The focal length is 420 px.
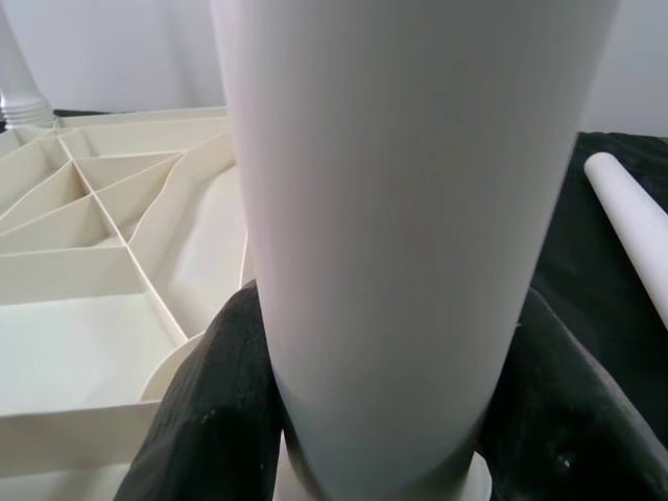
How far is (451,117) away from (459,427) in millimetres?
42

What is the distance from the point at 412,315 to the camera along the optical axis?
5.1cm

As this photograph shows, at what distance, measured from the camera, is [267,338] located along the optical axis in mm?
62

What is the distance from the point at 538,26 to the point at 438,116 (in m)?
0.01

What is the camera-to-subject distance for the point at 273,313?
0.06 metres

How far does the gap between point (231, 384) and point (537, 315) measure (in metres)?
0.05

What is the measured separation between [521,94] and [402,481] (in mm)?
54

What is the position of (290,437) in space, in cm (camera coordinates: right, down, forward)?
(-0.6, 3.0, 6.5)

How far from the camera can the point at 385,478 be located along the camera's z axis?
0.06 metres

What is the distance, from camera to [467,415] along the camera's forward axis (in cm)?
5.9

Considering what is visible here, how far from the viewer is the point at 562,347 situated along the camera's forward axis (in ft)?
0.19

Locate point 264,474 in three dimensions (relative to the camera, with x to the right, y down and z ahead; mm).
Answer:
(-9, 32, 57)

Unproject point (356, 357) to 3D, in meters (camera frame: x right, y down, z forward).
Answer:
(0.003, 0.015, 0.053)

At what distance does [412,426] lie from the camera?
57 millimetres

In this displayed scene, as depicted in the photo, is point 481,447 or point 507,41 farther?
point 481,447

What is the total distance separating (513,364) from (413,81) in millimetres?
41

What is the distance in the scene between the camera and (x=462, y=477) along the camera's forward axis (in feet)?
0.21

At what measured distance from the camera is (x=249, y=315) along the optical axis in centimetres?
6.6
